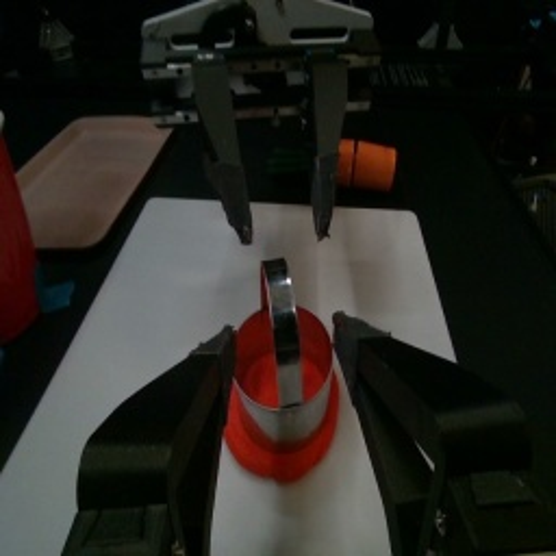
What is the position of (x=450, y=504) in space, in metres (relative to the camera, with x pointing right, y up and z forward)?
(0.036, -0.035, 0.070)

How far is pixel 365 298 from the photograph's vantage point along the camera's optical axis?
25.7cm

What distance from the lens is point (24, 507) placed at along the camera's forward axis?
17.9 centimetres

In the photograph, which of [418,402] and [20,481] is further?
[20,481]

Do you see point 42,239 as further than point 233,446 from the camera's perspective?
Yes

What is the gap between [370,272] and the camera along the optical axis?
273 millimetres

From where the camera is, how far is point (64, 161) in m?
0.403

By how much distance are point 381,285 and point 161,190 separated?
0.236 meters

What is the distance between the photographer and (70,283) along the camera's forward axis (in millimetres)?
277

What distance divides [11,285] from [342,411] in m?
0.234

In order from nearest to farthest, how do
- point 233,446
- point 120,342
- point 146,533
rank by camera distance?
1. point 146,533
2. point 233,446
3. point 120,342

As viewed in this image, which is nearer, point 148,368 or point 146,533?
point 146,533

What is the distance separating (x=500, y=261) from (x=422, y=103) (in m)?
0.251

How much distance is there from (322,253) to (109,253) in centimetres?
18.8

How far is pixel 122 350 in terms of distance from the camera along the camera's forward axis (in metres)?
0.237

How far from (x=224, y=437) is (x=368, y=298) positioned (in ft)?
0.432

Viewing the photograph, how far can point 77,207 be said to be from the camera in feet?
1.126

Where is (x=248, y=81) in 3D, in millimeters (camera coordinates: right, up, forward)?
(-17, 85, 194)

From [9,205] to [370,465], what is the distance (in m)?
0.259

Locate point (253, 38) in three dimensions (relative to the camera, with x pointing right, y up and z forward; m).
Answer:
(-0.013, 0.097, 0.180)

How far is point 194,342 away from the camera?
0.784ft

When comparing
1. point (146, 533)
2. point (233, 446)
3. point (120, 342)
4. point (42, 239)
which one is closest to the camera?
point (146, 533)

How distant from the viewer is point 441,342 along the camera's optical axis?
0.231m
